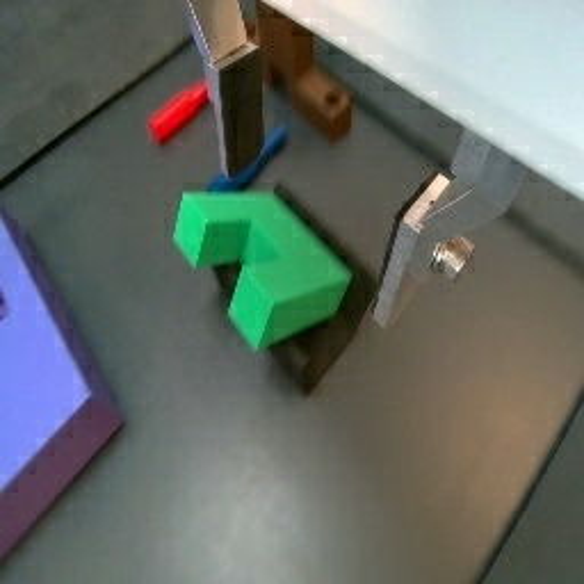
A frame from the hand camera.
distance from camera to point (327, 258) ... 29.5 cm
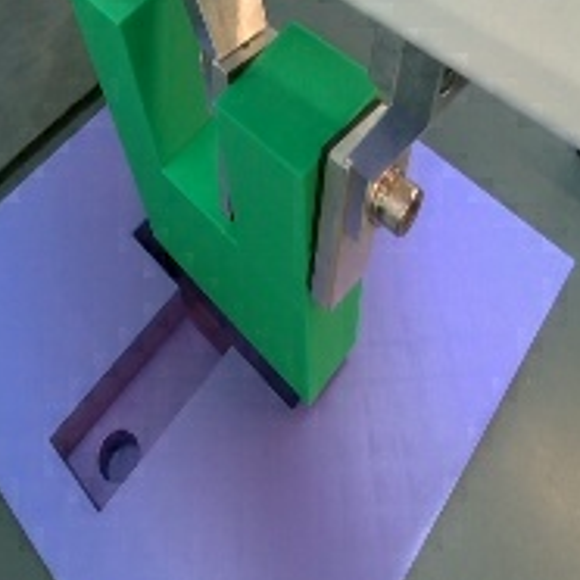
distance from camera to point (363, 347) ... 21.5 cm
